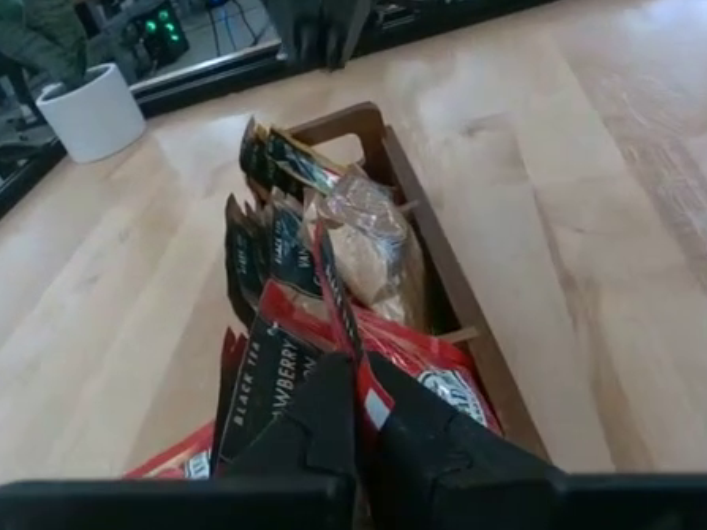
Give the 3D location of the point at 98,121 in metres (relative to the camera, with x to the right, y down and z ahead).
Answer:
(-0.271, -0.153, 0.519)

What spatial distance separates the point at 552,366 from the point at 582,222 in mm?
89

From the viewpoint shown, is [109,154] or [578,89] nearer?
[578,89]

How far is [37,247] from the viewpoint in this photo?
40.9 cm

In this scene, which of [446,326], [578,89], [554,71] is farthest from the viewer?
[554,71]

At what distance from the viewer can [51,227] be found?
1.424ft

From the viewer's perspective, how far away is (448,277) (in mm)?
177

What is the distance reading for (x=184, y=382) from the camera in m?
0.240

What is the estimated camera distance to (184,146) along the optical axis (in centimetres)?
49.1

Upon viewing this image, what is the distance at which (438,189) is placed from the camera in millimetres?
311

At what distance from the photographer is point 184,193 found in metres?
0.407

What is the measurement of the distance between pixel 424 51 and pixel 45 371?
1.380 ft

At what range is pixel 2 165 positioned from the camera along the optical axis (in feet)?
1.870

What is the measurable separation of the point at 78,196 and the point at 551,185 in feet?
1.372

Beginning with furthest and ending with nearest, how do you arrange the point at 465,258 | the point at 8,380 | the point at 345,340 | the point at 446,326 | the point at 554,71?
the point at 554,71, the point at 8,380, the point at 465,258, the point at 446,326, the point at 345,340

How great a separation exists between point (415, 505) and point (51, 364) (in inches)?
11.10

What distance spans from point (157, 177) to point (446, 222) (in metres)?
0.287

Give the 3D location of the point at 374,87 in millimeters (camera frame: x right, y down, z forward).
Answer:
(17, -158, 463)

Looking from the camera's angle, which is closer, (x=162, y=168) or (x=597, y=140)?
(x=597, y=140)

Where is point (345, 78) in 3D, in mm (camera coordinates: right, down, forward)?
(-9, -181, 502)

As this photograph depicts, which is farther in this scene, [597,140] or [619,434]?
[597,140]

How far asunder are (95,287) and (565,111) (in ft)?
1.080

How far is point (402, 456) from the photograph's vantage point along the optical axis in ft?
0.234
